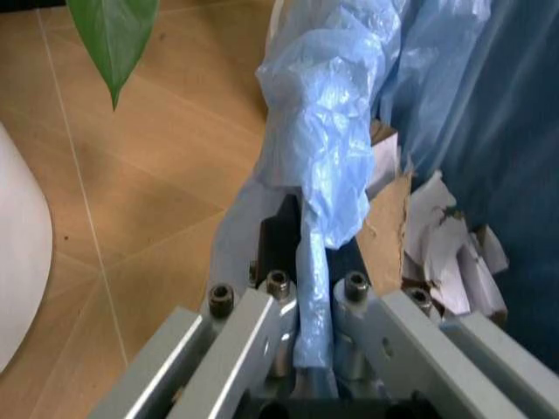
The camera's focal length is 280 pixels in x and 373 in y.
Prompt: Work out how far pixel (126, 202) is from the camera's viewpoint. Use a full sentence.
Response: In this image, the depth of pixel (126, 202) is roughly 17.7 in.

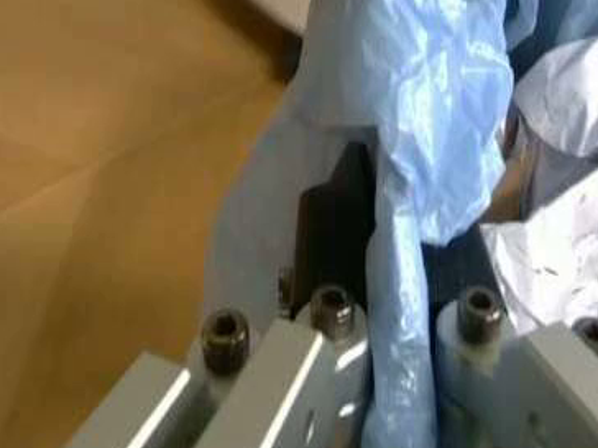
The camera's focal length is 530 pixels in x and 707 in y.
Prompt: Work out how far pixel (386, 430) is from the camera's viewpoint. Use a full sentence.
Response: In this image, the depth of pixel (386, 430) is roughly 3.6 in.

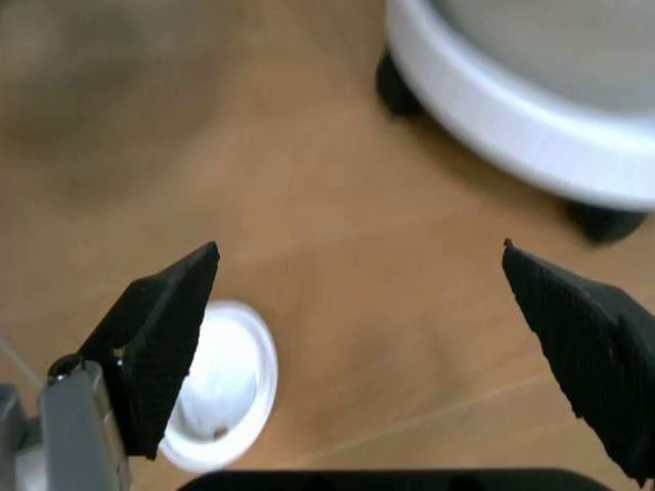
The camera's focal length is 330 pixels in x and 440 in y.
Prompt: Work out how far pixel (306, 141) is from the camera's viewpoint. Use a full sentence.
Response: In this image, the depth of pixel (306, 141) is roughly 14.0 in.

